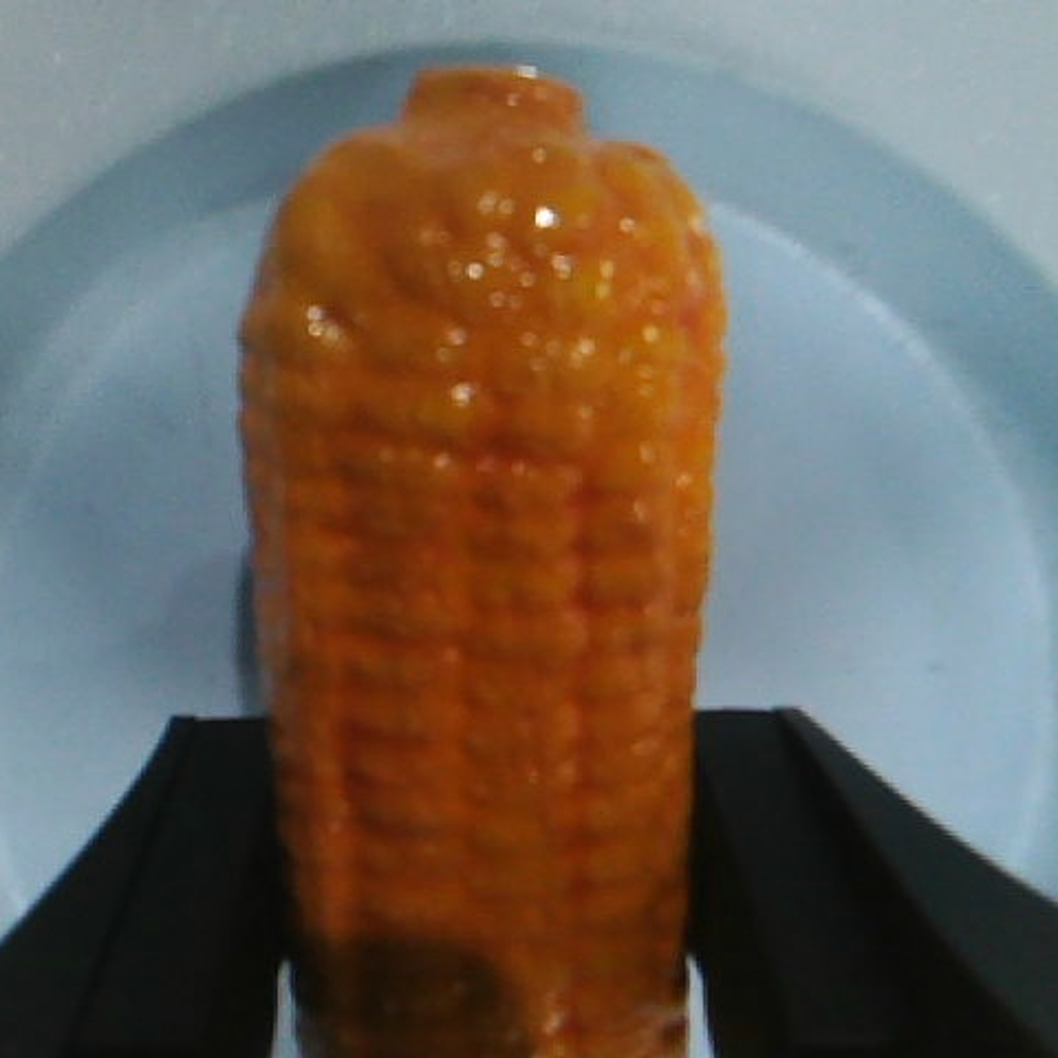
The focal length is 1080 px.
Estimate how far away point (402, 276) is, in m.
0.080
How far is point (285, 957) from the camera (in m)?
0.100
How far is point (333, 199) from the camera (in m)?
0.082
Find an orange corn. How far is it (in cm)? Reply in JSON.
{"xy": [483, 325], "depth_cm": 8.0}
